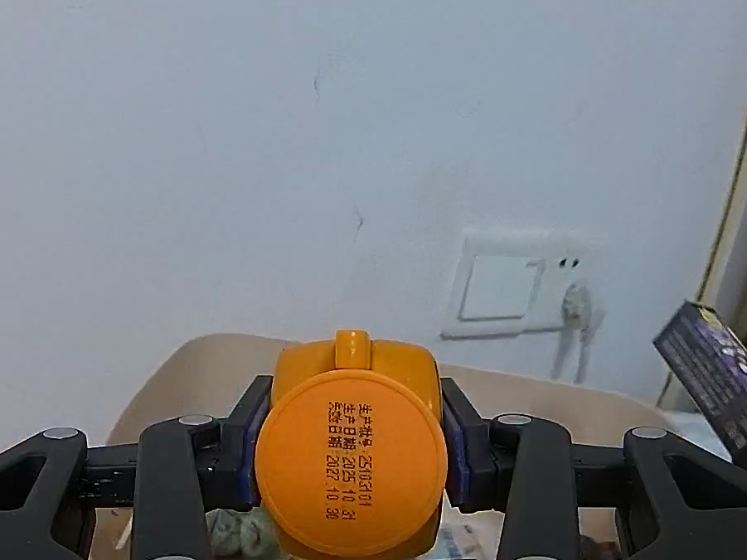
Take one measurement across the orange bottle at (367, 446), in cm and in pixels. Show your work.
Physical size ~ 3.3 cm
Endpoints: (257, 441), (445, 451)
Apparent size = sqrt((445 - 257)**2 + (451 - 441)**2) = 188 px
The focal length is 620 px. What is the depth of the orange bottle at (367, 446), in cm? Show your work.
Depth = focal length * physical size / apparent size = 620 * 3.3 / 188 = 10.9 cm
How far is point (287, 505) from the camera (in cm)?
10.2
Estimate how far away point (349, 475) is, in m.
0.102
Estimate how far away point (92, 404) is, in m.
0.358
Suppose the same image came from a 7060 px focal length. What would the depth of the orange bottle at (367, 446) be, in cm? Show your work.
Depth = focal length * physical size / apparent size = 7060 * 3.3 / 188 = 123.9 cm
